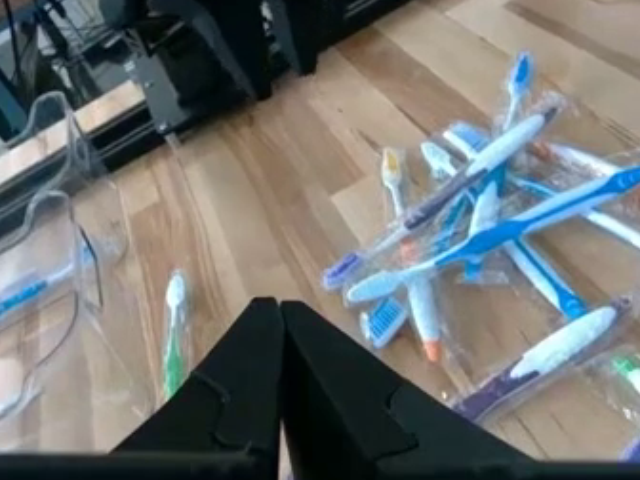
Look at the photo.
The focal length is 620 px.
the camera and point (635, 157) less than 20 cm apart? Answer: no
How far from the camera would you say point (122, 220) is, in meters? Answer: about 0.564 m
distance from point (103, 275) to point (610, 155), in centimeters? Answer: about 39.0 cm
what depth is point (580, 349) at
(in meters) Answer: about 0.328 m
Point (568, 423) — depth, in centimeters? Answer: about 31.6 cm
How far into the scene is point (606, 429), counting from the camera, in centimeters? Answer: about 30.8 cm
